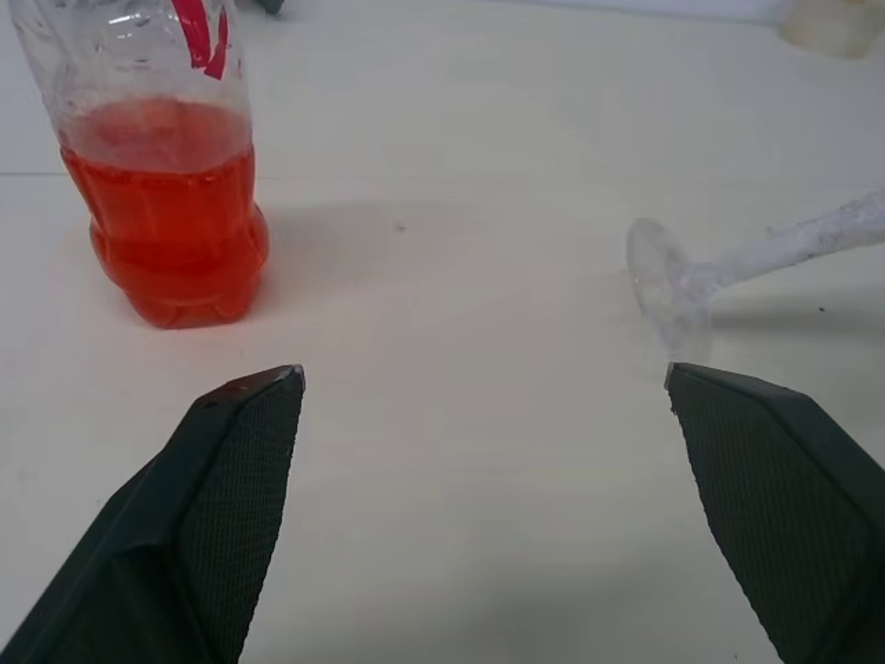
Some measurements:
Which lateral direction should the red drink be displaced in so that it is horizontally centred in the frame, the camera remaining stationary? Right.
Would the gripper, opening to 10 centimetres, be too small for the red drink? Nope.
